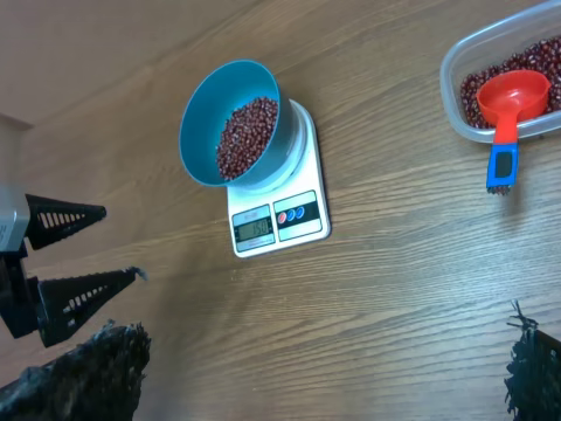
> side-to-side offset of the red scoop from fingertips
Looks like 185 mm to the right.
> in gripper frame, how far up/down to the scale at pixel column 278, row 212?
It's 146 mm down.
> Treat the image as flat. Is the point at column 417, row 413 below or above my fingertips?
In the image, the point at column 417, row 413 is below the fingertips.
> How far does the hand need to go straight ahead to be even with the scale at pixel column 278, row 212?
Close to 393 mm.
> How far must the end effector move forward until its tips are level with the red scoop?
337 mm.
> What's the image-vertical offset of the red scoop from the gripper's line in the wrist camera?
16 mm up.
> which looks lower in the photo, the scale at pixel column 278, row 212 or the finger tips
The finger tips are lower in the photo.
